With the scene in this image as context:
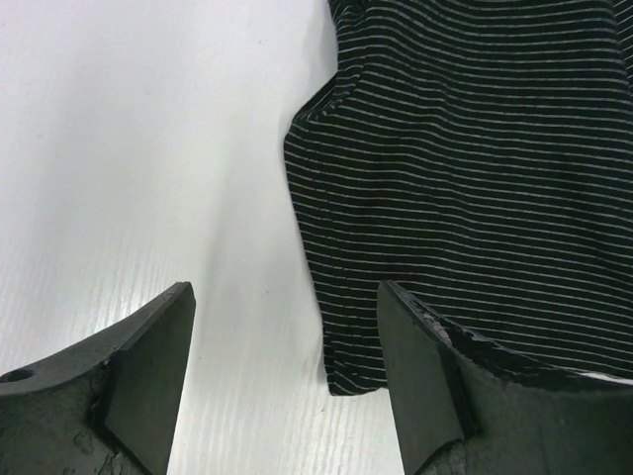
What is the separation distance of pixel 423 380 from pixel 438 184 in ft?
0.536

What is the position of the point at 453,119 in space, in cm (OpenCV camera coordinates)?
(7.8, -6.8, 24.9)

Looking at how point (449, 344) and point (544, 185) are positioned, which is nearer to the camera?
point (449, 344)

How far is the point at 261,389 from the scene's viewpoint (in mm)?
213

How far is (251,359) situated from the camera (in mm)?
214

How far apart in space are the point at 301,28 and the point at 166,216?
0.133 metres

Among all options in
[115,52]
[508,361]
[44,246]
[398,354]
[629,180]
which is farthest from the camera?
[629,180]

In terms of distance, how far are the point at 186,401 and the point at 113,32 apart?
0.197 meters

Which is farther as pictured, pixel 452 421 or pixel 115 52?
pixel 115 52

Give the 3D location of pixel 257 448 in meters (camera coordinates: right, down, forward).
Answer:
(-0.029, 0.105, 0.209)

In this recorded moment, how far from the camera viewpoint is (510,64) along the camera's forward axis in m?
0.259

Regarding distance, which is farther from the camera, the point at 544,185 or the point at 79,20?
the point at 544,185

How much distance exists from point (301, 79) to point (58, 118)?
0.130 metres

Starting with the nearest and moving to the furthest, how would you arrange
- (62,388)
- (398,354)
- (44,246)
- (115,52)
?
(62,388)
(398,354)
(44,246)
(115,52)

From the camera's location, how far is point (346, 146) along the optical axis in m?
0.236

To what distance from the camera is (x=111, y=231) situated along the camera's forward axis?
20.9cm

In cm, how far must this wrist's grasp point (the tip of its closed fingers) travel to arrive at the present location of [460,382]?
7.9

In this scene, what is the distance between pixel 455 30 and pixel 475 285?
0.485 feet

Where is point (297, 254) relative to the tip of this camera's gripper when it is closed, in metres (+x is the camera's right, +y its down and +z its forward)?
(0.000, -0.010, 0.078)

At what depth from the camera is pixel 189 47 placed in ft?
0.757

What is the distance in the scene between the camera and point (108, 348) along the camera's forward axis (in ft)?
0.286

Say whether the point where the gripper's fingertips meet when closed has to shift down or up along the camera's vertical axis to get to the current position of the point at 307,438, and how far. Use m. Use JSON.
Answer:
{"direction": "down", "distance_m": 0.083}

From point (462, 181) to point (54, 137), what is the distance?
0.724ft

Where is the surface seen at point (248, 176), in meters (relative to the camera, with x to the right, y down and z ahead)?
(-0.037, -0.033, 0.227)

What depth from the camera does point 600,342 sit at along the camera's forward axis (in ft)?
0.800

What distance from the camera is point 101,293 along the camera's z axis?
0.668ft

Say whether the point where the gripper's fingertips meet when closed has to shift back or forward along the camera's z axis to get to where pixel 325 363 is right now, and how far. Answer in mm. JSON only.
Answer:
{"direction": "forward", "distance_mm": 72}
